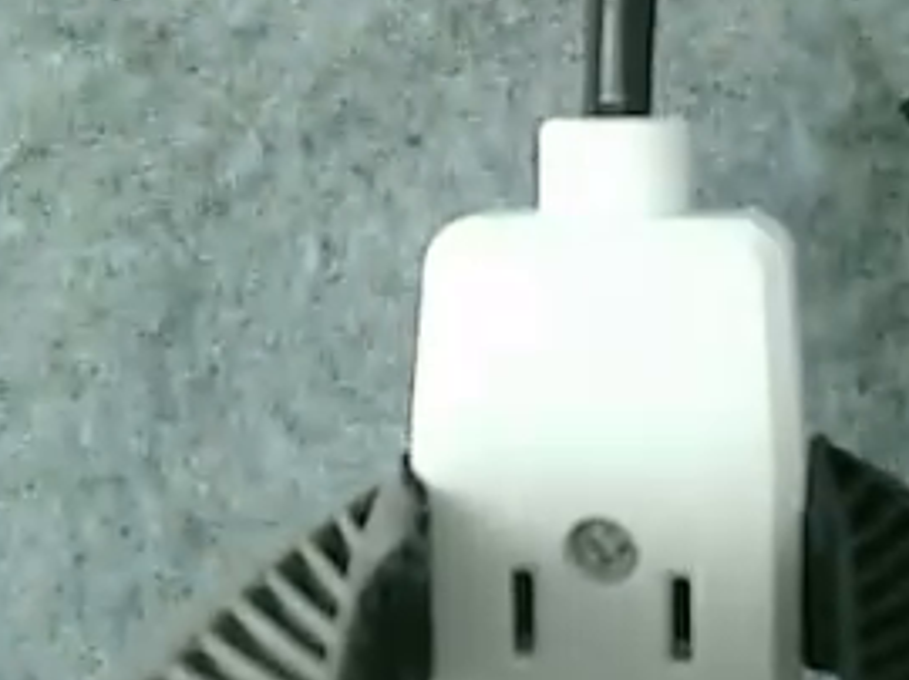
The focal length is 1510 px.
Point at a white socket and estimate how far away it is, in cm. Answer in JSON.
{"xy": [607, 345], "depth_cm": 12.2}
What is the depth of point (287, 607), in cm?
10.6
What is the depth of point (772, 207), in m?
0.205
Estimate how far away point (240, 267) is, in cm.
22.4
